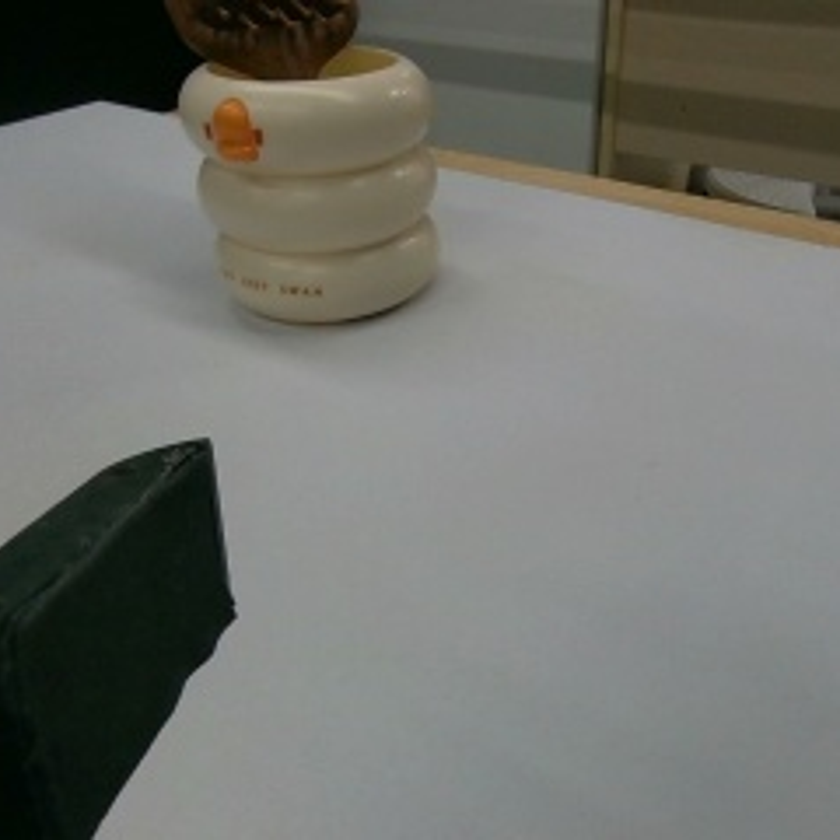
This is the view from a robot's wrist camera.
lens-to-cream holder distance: 293 mm
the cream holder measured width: 98 mm
